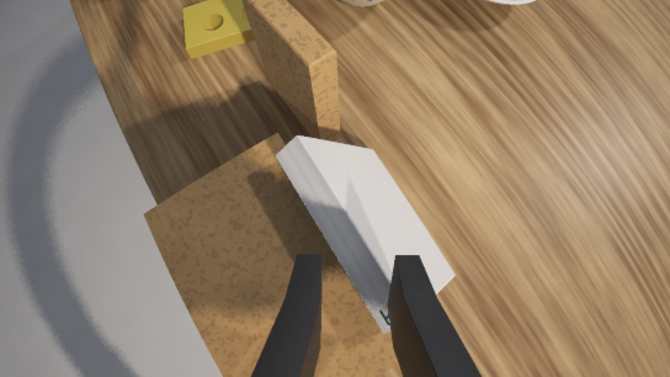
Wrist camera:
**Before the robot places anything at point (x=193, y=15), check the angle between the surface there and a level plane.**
0 degrees

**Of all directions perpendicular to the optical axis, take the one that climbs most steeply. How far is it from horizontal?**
17 degrees

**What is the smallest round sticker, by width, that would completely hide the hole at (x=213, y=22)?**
1.4 cm

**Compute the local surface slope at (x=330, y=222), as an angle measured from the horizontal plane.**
32 degrees

